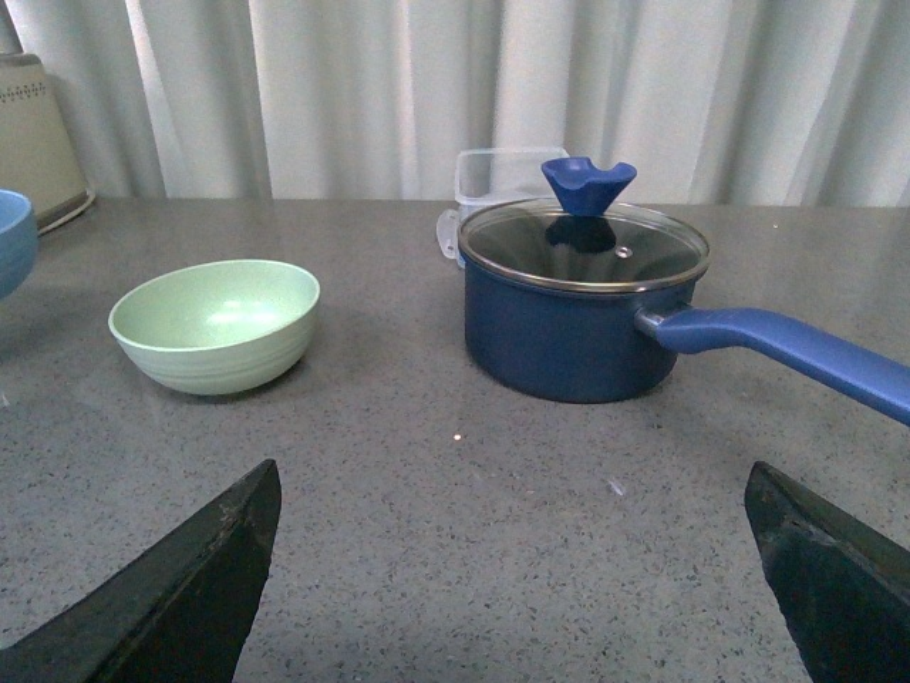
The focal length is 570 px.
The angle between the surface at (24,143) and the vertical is 1 degree.
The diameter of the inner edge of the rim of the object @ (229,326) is 12.7 cm.
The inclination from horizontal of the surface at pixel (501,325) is 85 degrees.
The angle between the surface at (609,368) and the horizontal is 84 degrees.
